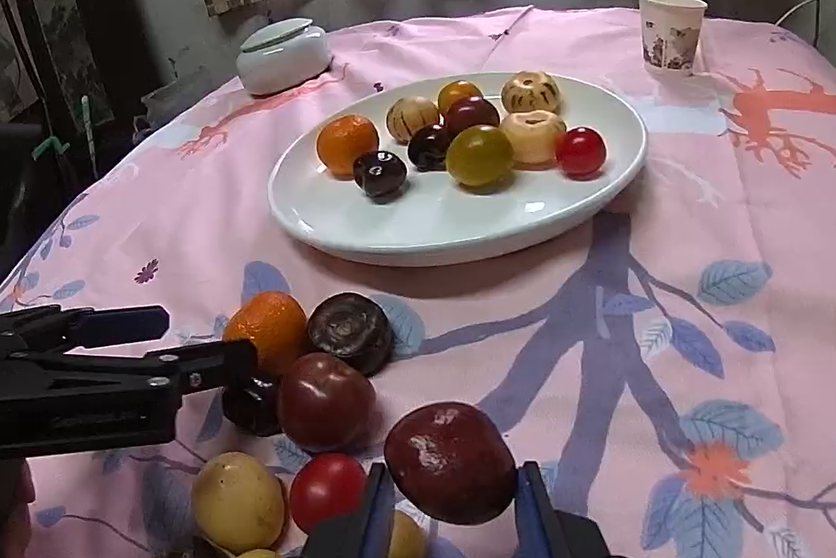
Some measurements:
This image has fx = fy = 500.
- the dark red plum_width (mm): 28
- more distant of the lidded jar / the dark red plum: lidded jar
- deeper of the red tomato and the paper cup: paper cup
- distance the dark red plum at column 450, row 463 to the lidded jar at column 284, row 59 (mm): 649
